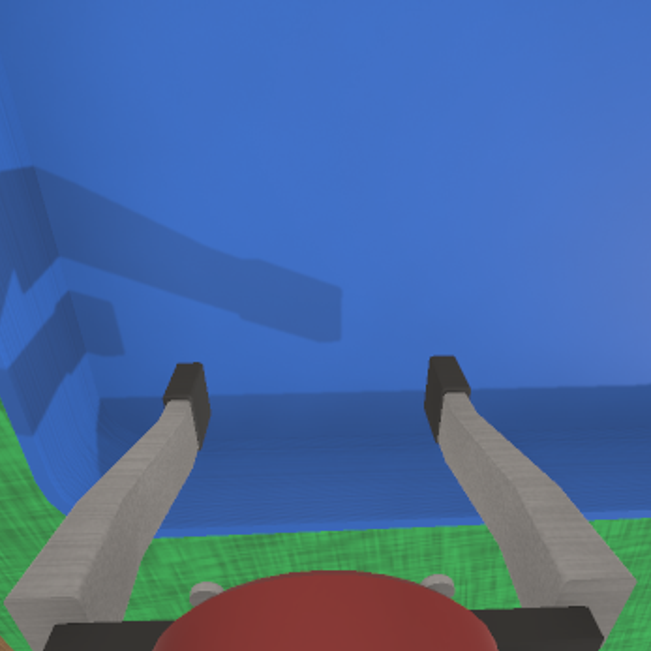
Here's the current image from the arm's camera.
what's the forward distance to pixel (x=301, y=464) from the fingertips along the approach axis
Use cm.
Around 0.6 cm.
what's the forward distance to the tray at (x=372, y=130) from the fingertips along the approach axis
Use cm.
Around 1.9 cm.
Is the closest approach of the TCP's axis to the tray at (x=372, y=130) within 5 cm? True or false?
False.
